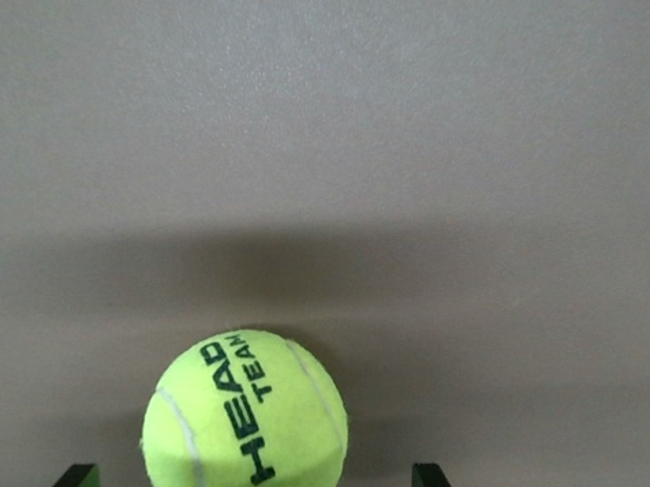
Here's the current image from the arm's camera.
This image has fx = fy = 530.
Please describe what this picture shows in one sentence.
The picture shows a yellow-green tennis ball printed with "HEAD TEAM" resting on a plain grey surface, with the dark tips of a gripper visible at the bottom edge.
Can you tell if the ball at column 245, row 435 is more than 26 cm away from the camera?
No.
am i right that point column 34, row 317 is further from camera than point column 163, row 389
Yes.
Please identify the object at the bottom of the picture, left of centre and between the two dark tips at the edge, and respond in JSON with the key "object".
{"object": "tennis ball"}
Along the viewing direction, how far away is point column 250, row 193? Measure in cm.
19 cm.
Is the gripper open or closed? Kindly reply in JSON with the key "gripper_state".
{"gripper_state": "open"}
